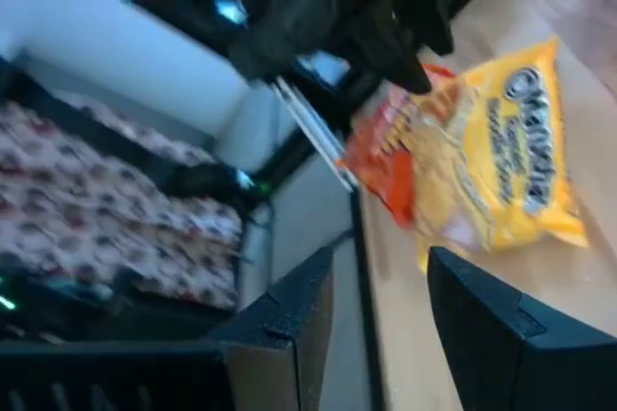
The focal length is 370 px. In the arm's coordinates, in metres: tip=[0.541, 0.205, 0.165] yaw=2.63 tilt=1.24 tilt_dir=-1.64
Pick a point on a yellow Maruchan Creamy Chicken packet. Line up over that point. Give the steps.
Yellow Maruchan Creamy Chicken packet: pixel (482, 137)
Going straight down, the gripper lands at: (613, 355)
Error right in the image ≈ -0.004 m
Error up in the image ≈ 0.124 m
Image right, in the arm's axes = (cos(yaw), sin(yaw)) = (cos(2.63), sin(2.63)) = (-0.872, 0.490)
Image up, in the arm's axes = (-sin(yaw), cos(yaw)) = (-0.490, -0.872)
Move = error right * image right + error up * image up = -0.004 * (-0.872, 0.490) + 0.124 * (-0.490, -0.872) = (-0.057, -0.110) m
Target = tip + move = (0.541, 0.205) + (-0.057, -0.110) = (0.484, 0.095) m
Distance to move = sqrt((-0.057)^2 + (-0.110)^2) = 0.124 m
Lined up already (within 0.02 m)? 0.124 >= 0.02, so no
